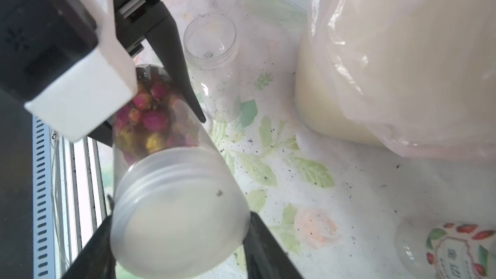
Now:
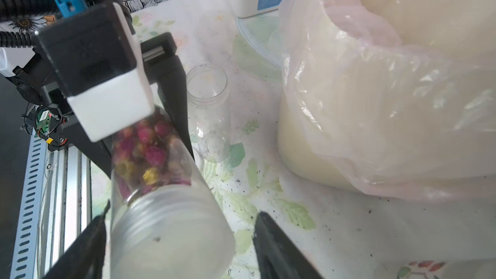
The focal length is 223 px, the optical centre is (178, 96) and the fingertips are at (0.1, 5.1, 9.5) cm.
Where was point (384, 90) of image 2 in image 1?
[479, 35]
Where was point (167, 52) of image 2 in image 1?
[148, 1]
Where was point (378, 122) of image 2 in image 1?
[456, 84]
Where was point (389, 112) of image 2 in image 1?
[483, 72]
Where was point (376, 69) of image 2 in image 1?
[470, 3]
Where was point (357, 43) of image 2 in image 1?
out of view
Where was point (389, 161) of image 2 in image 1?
[452, 130]
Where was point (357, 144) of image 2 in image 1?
[412, 110]
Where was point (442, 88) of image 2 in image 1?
out of view
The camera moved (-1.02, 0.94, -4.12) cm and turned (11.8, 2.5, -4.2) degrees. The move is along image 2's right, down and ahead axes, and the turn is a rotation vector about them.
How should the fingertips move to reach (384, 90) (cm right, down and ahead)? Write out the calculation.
Same point in image 1: (479, 35)
Lens distortion: small
Without the rotation = (479, 35) rotated by (-11.8, -2.5, 4.2) degrees = (448, 104)
Shift in x = 448 − 384 = 64 px
Pixels from centre = 448 − 178 = 270 px
Depth = (focal length × move right − pixels from centre × move ahead) / shift = (223 × (-1.02) − 270 × (-4.12)) / 64 = (-227.46 − (-1112.4)) / 64 = 884.94 / 64 = 13.8 cm
Right of the camera = (x − centre x) × depth / focal length = (384 − 178) × 13.8 / 223 = 12.7 cm
Down from the camera = (y − centre y) × depth / focal length = (90 − 96) × 13.8 / 223 = -0.4 cm
From the fingertips = (right, down, depth) − fingertips = (12.7, -0.4, 13.8) − (0.1, 5.1, 9.5) = (12.6, -5.5, 4.3) cm
If I closed now, would that point be between the fingertips? no
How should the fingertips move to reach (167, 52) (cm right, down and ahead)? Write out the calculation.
Same point in image 1: (148, 1)
Lens distortion: small
Without the rotation = (148, 1) rotated by (-11.8, -2.5, 4.2) degrees = (145, 49)
Shift in x = 145 − 167 = -22 px
Pixels from centre = 145 − 178 = -33 px
Depth = (focal length × move right − pixels from centre × move ahead) / shift = (223 × (-1.02) − (-33) × (-4.12)) / (-22) = (-227.46 − 135.96) / (-22) = -363.42 / (-22) = 16.5 cm
Right of the camera ≈ -0.8 cm
Down from the camera ≈ -3.0 cm
From the fingertips = (right, down, depth) − fingertips = (-0.8, -3.0, 16.5) − (0.1, 5.1, 9.5) = (-0.9, -8.1, 7.0) cm
If I closed now, would that point be between the fingertips? no
